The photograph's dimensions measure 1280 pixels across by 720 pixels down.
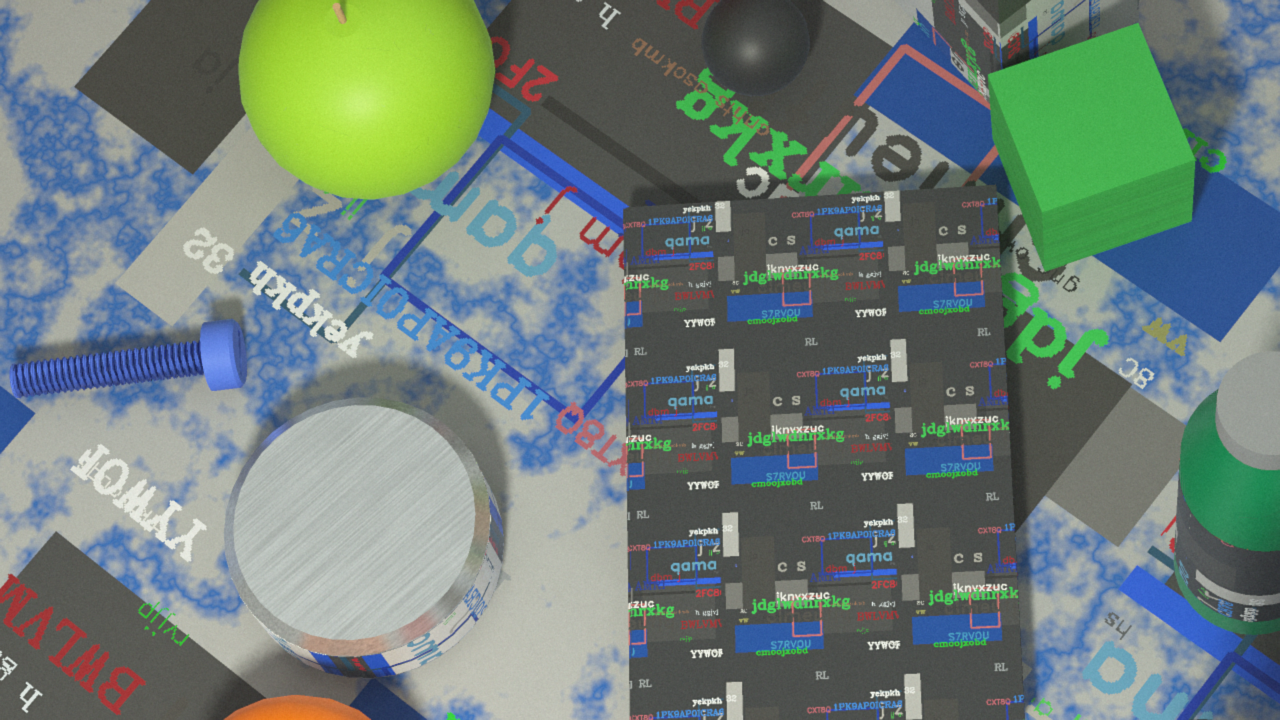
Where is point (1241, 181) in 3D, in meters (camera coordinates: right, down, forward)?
(0.195, -0.058, 1.136)

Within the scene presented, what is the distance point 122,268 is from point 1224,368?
366 mm

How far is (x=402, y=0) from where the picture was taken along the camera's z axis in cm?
111.4

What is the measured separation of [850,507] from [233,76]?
0.267 meters

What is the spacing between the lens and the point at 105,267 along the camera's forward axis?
1176 millimetres

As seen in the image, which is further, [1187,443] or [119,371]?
[119,371]

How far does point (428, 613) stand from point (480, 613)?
0.031m

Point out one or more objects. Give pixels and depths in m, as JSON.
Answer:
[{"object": "bolt", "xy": [142, 365], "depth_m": 1.145}]

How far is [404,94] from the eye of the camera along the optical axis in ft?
3.639

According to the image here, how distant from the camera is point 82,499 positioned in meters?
1.148

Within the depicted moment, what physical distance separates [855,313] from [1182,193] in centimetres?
11.0

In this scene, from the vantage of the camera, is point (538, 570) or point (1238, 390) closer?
point (1238, 390)

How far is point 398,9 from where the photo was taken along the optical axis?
3.647 feet

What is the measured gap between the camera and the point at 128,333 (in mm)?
1166

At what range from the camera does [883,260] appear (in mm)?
1125

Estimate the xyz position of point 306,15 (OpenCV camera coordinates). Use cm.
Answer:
(-10.6, -10.9, 111.4)

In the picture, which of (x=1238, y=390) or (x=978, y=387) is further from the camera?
(x=978, y=387)

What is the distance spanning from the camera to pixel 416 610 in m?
1.083
